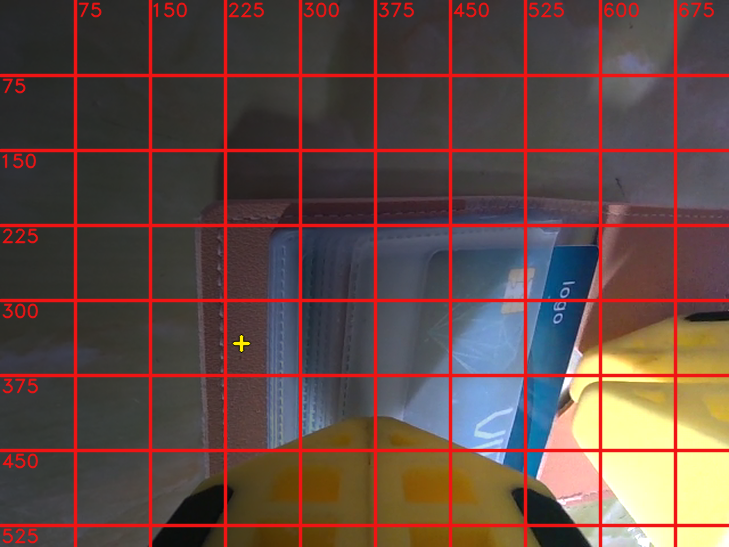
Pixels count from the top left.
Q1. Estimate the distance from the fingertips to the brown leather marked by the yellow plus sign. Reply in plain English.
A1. Around 3.2 cm, I'd say.

